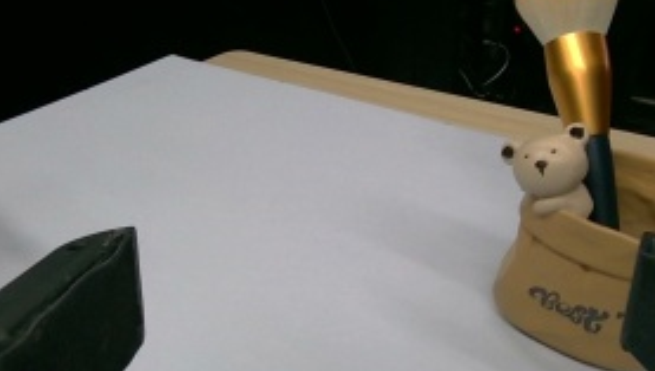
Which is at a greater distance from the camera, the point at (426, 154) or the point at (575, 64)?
The point at (426, 154).
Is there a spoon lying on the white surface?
No, there is no spoon on the white surface.
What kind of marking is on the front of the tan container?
Dark, decorative lettering
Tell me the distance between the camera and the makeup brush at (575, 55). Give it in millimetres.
224 millimeters.
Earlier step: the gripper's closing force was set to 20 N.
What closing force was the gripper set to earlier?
The gripper's closing force was set to 20 N.
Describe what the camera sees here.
A mostly bare white surface fills the view, with a wooden edge behind it and a dark background. On the right is a tan holder with a small bear figure on its rim and a brush standing in it. Dark gripper fingers show at the left and right edges.
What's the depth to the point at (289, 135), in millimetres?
449 millimeters.
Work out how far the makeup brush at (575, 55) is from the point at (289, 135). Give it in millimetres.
266 millimeters.
